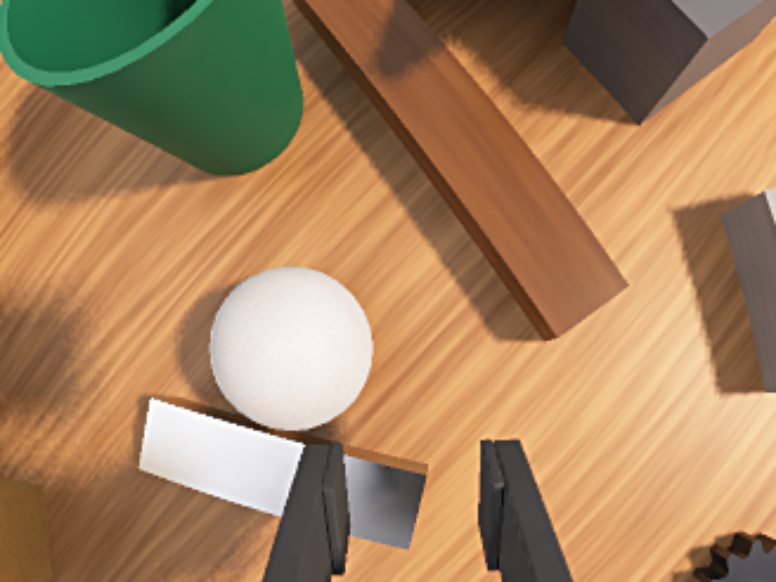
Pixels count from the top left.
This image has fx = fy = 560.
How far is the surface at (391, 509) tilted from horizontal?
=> Roughly 0°.
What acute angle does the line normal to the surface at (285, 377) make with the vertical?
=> Roughly 23°.
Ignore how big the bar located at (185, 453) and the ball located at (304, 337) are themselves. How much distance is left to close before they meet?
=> Roughly 4 mm.
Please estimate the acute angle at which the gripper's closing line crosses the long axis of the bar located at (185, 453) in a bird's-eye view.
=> Roughly 15°.
